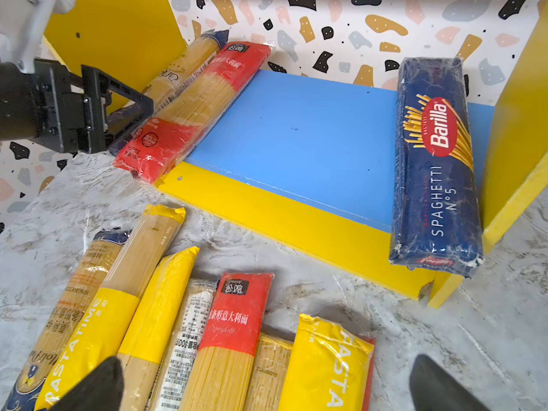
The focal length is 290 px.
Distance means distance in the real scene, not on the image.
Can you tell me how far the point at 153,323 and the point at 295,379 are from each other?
197mm

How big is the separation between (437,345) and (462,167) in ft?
0.698

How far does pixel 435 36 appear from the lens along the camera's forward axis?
438 mm

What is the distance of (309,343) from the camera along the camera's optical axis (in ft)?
1.093

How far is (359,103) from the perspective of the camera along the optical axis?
15.71 inches

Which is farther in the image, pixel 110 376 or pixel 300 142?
pixel 300 142

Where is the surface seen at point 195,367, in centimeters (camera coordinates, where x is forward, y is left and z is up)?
(35.3, 9.6, -18.4)

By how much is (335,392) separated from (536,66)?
32.5 cm

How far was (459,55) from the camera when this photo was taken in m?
0.442

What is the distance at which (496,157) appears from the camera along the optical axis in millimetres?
277

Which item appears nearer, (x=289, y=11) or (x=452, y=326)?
(x=452, y=326)

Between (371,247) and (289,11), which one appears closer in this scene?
(371,247)

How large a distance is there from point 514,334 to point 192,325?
1.297 feet

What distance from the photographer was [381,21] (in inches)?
17.92

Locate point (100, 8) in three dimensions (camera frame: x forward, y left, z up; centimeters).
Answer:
(38.2, 23.2, 24.5)

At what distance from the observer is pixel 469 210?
24.6 centimetres

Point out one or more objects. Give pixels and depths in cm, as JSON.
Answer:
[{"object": "dark blue Barilla pack", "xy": [434, 162], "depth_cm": 27.6}]

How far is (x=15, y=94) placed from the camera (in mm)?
218
